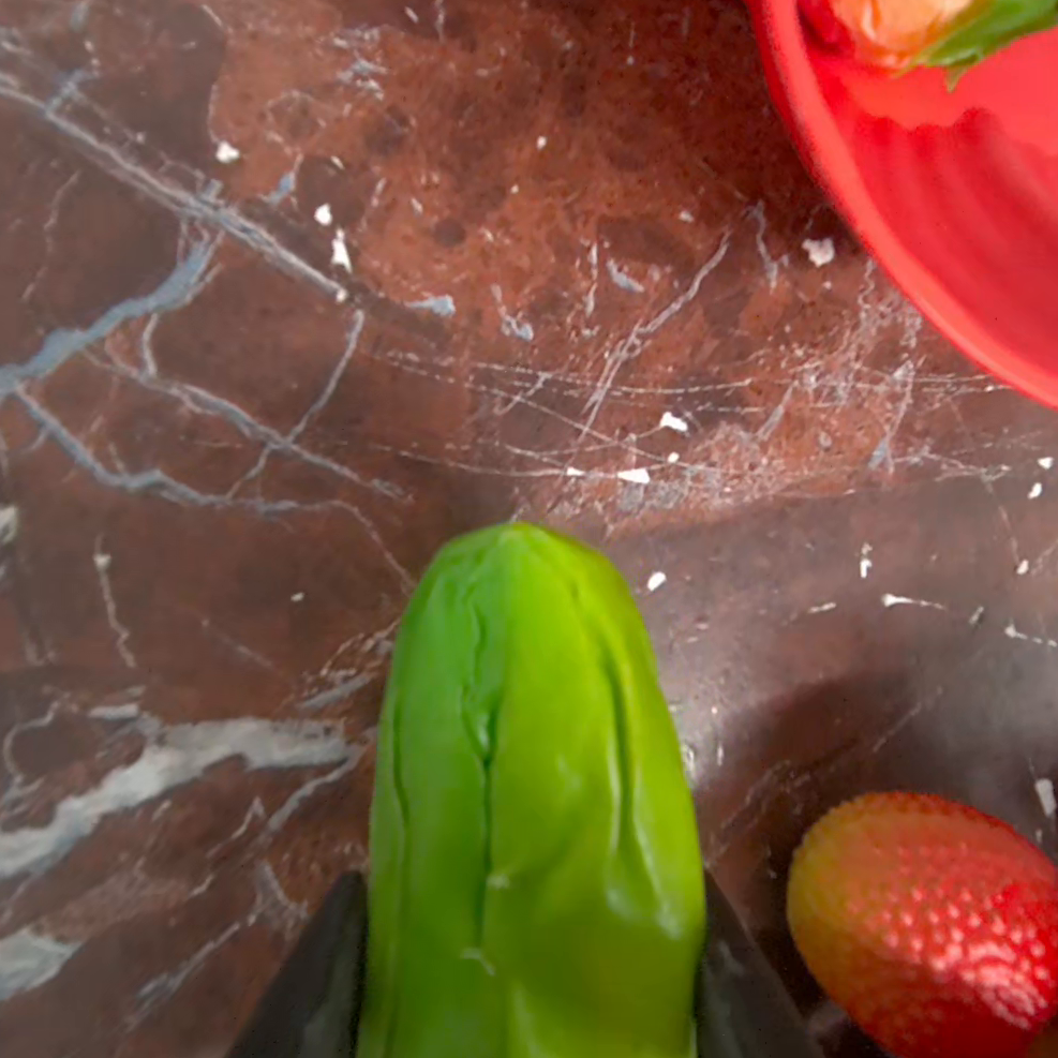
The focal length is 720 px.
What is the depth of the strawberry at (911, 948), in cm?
10.4
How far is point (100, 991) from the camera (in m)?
0.10
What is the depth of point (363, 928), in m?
0.09
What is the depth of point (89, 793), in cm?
10.3
